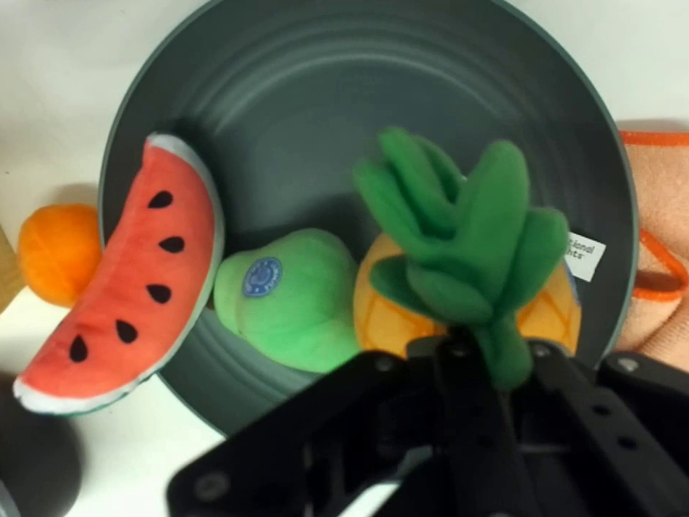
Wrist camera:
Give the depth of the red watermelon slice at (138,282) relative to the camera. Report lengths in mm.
Around 236 millimetres.
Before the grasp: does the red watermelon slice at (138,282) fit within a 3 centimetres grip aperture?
No.
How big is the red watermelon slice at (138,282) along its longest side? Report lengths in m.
Around 0.121 metres.
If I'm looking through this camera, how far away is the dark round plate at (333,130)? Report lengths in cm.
Around 25.4 centimetres.
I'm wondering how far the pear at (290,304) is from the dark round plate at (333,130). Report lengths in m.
Around 0.087 metres.
